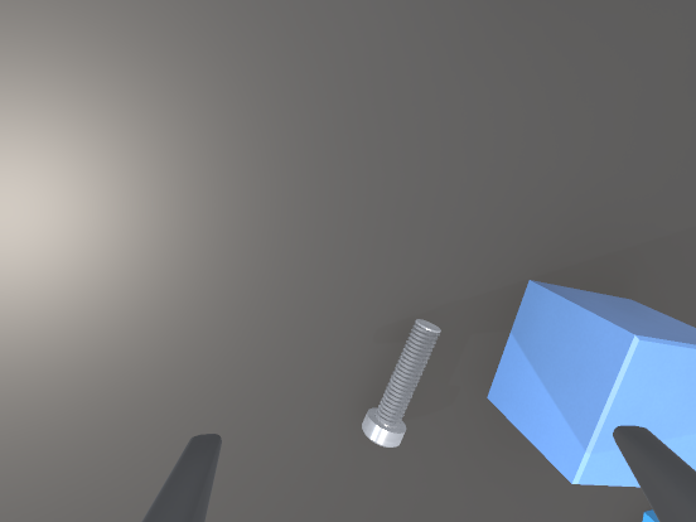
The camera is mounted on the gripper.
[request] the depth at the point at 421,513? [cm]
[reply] Maybe 16.9 centimeters.
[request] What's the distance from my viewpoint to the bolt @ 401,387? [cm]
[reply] 14.0 centimeters, roughly.
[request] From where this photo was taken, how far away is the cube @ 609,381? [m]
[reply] Approximately 0.119 meters.
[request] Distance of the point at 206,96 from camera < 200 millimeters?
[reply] Yes.
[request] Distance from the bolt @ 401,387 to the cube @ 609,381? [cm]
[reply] Looks like 5.2 centimeters.
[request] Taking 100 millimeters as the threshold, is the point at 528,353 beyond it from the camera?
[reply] Yes.
